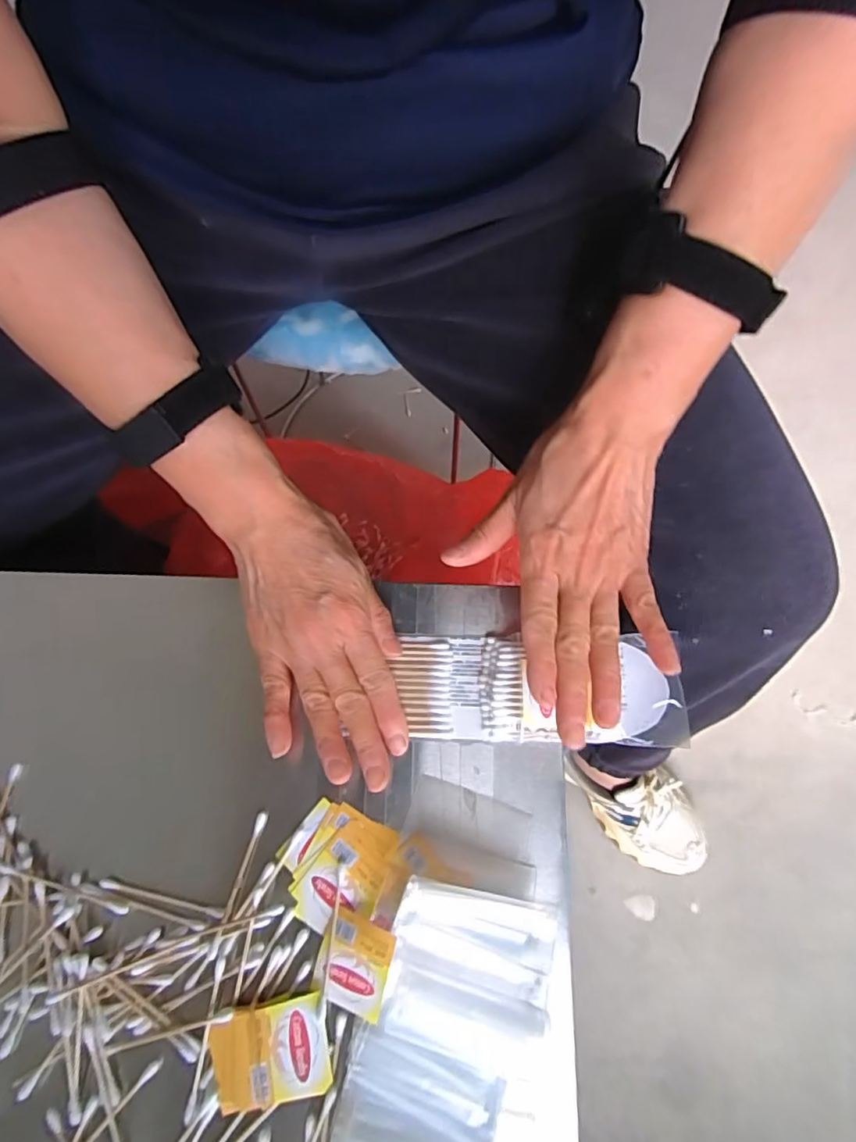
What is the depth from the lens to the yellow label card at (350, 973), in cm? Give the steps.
Opposite edges: (366, 918), (341, 1009)
Physical span across the line of sight ≈ 4.9 cm
Span in pixels = √((366 - 341)² + (1009 - 918)²) = 94 px
Focal length ≈ 570 px
Depth = focal length × physical span / span in pixels = 570 × 4.9 / 94 = 29.7 cm
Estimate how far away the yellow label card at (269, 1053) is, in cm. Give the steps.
Opposite edges: (212, 1070), (327, 1042)
Physical span across the line of sight ≈ 5.9 cm
Span in pixels = √((327 - 212)² + (1070 - 1042)²) = 118 px
Depth = focal length × physical span / span in pixels = 570 × 5.9 / 118 = 28.5 cm
